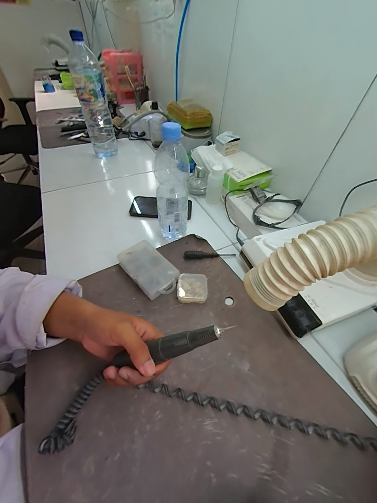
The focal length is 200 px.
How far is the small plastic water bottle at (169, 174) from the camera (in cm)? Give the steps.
Opposite edges: (172, 121), (172, 240)
Real size across the line of sight ≈ 24.4 cm
Size in pixels = 240 - 121 = 119 px
Depth = focal length × real size / size in pixels = 200 × 24.4 / 119 = 41.0 cm
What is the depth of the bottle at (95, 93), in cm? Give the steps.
Opposite edges: (74, 29), (108, 157)
Real size across the line of sight ≈ 42.7 cm
Size in pixels = √((108 - 74)² + (157 - 29)²) = 132 px
Depth = focal length × real size / size in pixels = 200 × 42.7 / 132 = 64.7 cm
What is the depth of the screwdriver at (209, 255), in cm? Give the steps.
Opposite edges: (183, 255), (236, 255)
Real size across the line of sight ≈ 11.6 cm
Size in pixels = 236 - 183 = 53 px
Depth = focal length × real size / size in pixels = 200 × 11.6 / 53 = 43.8 cm
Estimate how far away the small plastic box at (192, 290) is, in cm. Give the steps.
Opposite edges: (176, 288), (207, 288)
Real size across the line of sight ≈ 6.0 cm
Size in pixels = 207 - 176 = 31 px
Depth = focal length × real size / size in pixels = 200 × 6.0 / 31 = 38.7 cm
